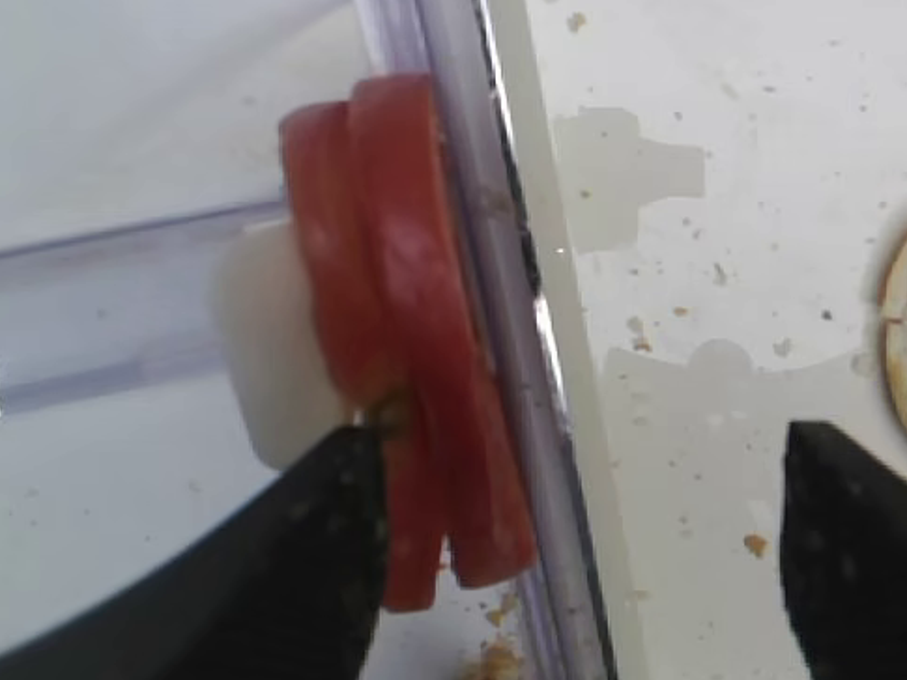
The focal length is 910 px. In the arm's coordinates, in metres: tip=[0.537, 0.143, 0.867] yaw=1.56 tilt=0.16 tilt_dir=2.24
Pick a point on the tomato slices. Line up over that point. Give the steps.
Tomato slices: at (401, 342)
Going straight down, the gripper lands at: (533, 302)
Offset right in the image ~ -0.025 m
Offset up in the image ~ 0.012 m (measured in the arm's xy plane; from this camera angle, the point appears below the landing spot)
Image right, in the arm's axes = (cos(yaw), sin(yaw)) = (cos(1.56), sin(1.56)) = (0.011, 1.000)
Image up, in the arm's axes = (-sin(yaw), cos(yaw)) = (-1.000, 0.011)
Move = offset right * image right + offset up * image up = -0.025 * (0.011, 1.000) + 0.012 * (-1.000, 0.011) = (-0.012, -0.025) m
Goal = tip + move = (0.537, 0.143) + (-0.012, -0.025) = (0.525, 0.118) m
Distance to move = sqrt((-0.012)**2 + (-0.025)**2) = 0.028 m
Already lined up (within 0.02 m)? 0.028 >= 0.02, so no
